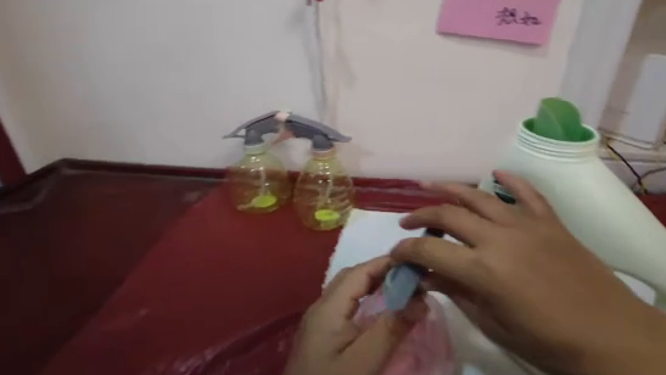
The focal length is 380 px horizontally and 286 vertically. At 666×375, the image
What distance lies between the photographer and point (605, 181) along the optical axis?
0.858 feet

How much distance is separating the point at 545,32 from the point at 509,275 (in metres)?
0.391

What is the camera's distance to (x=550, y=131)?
26.1 centimetres

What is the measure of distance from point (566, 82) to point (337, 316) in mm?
432

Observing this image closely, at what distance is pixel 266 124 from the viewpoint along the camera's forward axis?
52.0 cm

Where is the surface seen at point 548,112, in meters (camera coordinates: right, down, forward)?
(0.156, -0.067, 0.255)

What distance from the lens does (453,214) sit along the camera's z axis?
247 millimetres

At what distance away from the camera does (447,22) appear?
16.11 inches

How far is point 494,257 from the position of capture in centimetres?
21.4

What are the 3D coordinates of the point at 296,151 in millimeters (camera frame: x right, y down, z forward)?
(-57, -76, 630)

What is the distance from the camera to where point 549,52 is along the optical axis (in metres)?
0.418

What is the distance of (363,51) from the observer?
0.462 metres

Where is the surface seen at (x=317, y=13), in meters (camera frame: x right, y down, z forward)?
(-0.024, -0.273, 0.416)

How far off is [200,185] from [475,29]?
0.512m

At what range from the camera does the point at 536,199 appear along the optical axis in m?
0.248
